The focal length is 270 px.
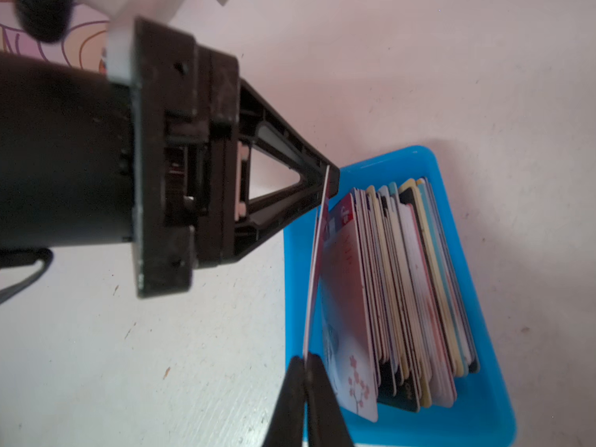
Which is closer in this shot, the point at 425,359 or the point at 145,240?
the point at 145,240

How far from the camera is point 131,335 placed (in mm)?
260

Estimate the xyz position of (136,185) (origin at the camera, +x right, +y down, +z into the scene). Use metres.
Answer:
(-0.039, -0.009, 0.065)

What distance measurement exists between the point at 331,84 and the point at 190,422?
290 millimetres

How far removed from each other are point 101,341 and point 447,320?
32.0 centimetres

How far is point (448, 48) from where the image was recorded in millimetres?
208

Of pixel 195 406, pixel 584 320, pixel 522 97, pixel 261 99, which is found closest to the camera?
pixel 261 99

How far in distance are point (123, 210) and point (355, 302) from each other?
0.343ft

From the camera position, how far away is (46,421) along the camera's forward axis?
0.274 m

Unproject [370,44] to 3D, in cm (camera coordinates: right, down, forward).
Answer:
(6.9, -15.9, 24.7)

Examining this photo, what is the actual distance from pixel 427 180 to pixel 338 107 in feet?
0.422

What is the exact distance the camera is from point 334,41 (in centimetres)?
27.2

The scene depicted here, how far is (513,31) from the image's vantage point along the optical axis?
0.188 m

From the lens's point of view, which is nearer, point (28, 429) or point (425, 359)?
point (425, 359)

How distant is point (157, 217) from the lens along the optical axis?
0.219 feet

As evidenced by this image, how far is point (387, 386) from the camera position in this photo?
0.392 feet

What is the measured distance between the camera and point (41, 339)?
0.328m

